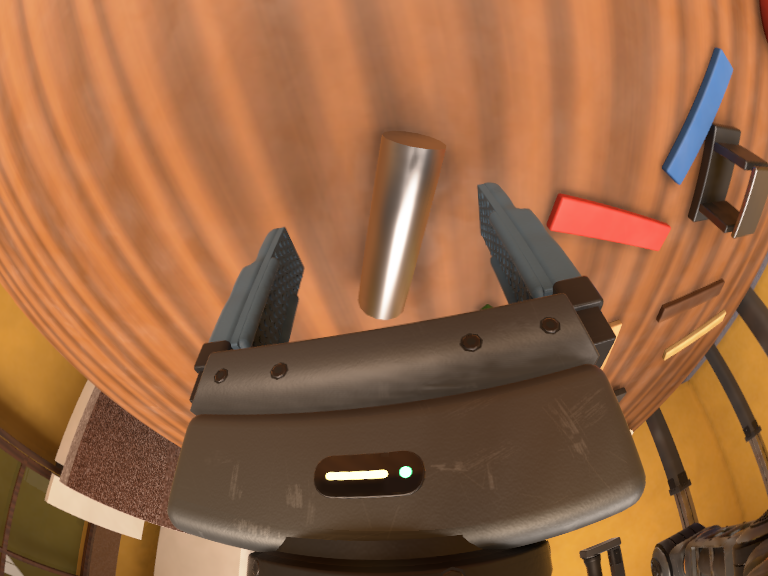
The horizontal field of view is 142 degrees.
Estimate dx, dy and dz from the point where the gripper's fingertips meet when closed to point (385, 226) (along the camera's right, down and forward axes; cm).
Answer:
(0.1, -0.1, 0.4)

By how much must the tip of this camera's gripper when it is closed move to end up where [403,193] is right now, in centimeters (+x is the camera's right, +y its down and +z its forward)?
(0.9, -1.5, -1.0)

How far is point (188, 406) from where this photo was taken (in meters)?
0.365

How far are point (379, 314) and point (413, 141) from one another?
0.106 meters

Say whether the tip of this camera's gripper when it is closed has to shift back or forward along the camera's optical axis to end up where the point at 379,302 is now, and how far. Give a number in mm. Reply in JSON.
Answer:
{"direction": "forward", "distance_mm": 37}

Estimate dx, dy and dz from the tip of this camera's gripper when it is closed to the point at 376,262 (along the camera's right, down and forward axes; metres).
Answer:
(-0.004, 0.016, 0.020)

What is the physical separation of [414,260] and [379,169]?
0.184 ft

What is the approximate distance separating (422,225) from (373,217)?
0.085 feet

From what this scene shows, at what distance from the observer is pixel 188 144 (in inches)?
5.63

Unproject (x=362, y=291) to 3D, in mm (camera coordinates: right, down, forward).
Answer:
(-13, 2, 193)

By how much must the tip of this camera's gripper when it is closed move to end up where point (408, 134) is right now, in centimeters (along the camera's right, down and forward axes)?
(1.2, -4.8, -0.7)

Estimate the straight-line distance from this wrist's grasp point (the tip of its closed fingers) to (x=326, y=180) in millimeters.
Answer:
48

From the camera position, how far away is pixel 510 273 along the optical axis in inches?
4.33

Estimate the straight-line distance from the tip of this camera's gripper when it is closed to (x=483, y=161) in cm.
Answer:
7.1

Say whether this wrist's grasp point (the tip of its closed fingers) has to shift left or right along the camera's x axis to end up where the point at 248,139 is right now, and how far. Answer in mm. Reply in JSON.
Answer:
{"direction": "left", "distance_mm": 75}

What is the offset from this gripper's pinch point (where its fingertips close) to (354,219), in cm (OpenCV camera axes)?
(-1.8, -1.2, 3.4)

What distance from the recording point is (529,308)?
0.064 meters

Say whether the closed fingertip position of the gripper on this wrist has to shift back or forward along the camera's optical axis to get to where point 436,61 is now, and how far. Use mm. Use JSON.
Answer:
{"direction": "back", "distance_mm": 27}

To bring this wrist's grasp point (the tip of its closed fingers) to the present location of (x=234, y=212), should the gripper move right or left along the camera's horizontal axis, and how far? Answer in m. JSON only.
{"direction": "left", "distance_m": 0.094}

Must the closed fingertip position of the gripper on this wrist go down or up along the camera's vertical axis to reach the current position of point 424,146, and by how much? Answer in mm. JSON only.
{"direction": "up", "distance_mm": 34}
